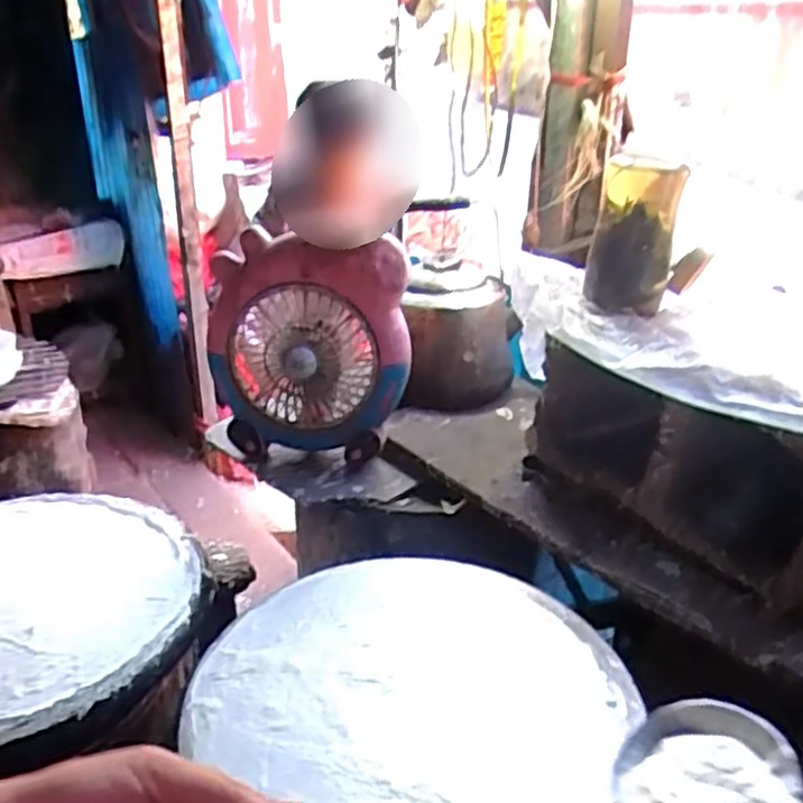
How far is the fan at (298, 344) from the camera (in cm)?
98.7
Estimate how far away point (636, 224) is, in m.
0.85
